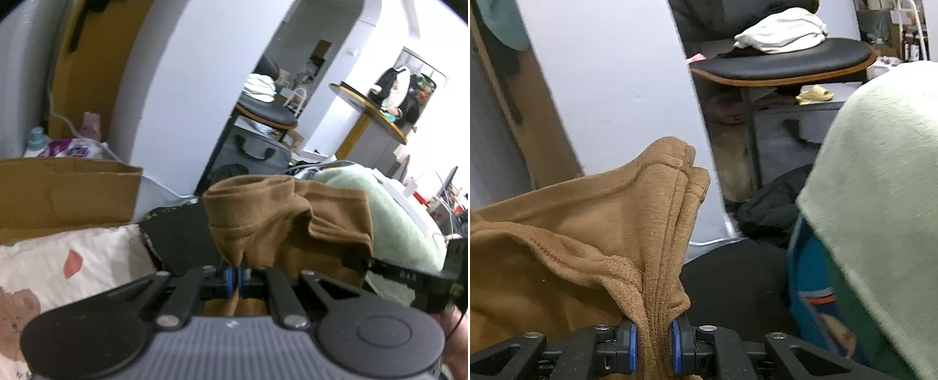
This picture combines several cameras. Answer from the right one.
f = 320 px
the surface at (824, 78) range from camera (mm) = 711
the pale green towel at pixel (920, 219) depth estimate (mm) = 187
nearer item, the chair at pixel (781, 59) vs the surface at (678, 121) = surface at (678, 121)
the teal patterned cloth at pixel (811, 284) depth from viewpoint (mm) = 383
